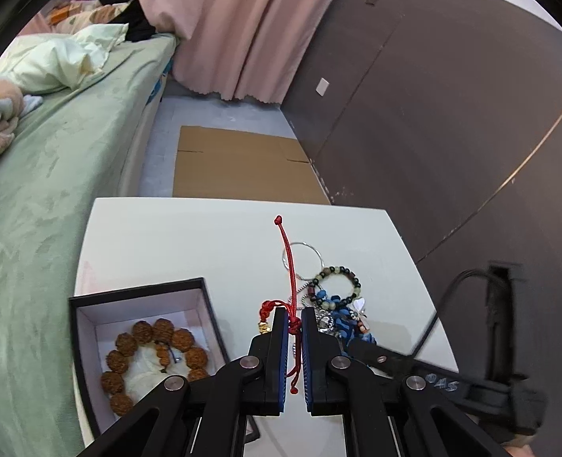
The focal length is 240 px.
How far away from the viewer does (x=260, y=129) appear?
134.4 centimetres

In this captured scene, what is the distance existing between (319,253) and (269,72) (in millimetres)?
1426

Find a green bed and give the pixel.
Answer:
(53, 166)

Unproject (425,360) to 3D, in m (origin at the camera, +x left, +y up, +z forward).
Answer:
(-0.183, -0.163, 0.235)

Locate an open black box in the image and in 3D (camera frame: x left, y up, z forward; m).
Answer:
[140, 293], at (0.095, -0.041, 0.141)

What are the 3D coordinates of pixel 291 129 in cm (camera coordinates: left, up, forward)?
(-6.0, 62.8, 146.0)

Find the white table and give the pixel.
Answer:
(172, 238)

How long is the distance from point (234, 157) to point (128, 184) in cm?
65.6

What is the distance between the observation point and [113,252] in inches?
7.77

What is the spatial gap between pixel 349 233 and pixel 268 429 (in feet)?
0.863

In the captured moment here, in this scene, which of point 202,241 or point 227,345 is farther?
point 202,241

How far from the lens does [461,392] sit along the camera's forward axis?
0.284 ft

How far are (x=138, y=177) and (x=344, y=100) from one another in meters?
0.912

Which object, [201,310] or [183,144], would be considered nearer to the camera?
[201,310]

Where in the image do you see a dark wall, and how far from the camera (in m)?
(449, 134), 0.560 m

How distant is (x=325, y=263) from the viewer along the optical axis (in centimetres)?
28.4

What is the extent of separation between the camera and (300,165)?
1.222m

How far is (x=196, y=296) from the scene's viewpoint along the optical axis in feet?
0.574

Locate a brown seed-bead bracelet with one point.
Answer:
(152,356)

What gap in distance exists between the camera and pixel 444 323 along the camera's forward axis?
56.0cm

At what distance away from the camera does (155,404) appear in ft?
0.165

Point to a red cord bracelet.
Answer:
[292, 274]

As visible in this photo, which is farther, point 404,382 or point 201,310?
point 201,310
